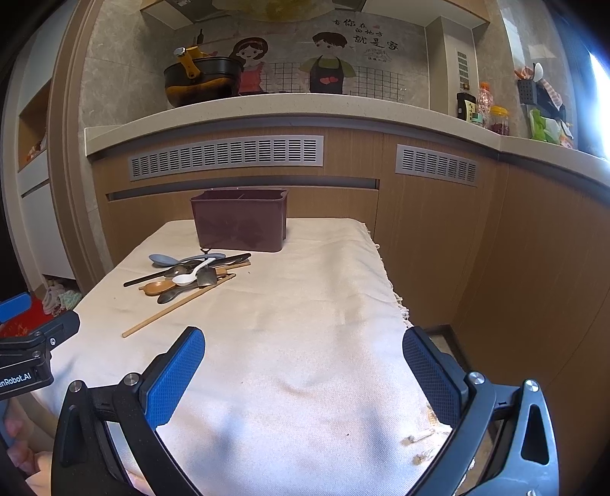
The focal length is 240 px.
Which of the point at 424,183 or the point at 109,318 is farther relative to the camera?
the point at 424,183

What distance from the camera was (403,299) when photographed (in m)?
0.73

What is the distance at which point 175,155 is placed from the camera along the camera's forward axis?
0.52 m

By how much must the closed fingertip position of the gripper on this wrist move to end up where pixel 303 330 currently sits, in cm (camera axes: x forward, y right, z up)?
(13.5, -0.2, -4.6)

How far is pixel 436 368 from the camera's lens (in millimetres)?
72

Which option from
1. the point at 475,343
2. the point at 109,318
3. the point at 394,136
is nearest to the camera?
the point at 109,318

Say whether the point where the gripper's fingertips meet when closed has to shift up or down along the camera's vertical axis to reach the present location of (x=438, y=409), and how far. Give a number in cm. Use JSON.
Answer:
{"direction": "down", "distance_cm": 2.1}

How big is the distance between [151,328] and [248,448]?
197mm

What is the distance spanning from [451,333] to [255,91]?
136.4 centimetres

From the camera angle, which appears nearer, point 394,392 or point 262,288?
point 394,392

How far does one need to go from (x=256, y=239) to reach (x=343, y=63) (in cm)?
99.6

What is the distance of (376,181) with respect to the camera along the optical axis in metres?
0.56

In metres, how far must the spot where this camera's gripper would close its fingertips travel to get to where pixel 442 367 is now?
0.08

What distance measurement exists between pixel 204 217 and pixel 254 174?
0.676 ft

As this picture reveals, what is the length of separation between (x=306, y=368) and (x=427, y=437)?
13.7 cm

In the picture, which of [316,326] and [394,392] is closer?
[394,392]

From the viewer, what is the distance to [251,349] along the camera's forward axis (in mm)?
236

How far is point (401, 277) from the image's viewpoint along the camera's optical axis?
2.264 ft

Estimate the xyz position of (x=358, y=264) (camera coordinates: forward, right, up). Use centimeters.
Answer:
(38.5, 9.1, -1.0)

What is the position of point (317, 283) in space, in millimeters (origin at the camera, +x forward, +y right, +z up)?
(349, 20, -37)

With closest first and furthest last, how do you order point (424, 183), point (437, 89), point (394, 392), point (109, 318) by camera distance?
point (394, 392) < point (109, 318) < point (424, 183) < point (437, 89)

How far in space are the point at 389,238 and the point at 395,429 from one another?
54.6 centimetres

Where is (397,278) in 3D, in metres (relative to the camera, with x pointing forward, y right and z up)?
(0.690, 0.290, -0.061)

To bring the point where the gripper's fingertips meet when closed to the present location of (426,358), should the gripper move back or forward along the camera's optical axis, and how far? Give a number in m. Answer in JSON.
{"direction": "back", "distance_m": 0.048}

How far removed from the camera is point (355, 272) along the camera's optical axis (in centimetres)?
36.3

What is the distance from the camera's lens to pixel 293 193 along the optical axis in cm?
57.9

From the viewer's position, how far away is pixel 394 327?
260 mm
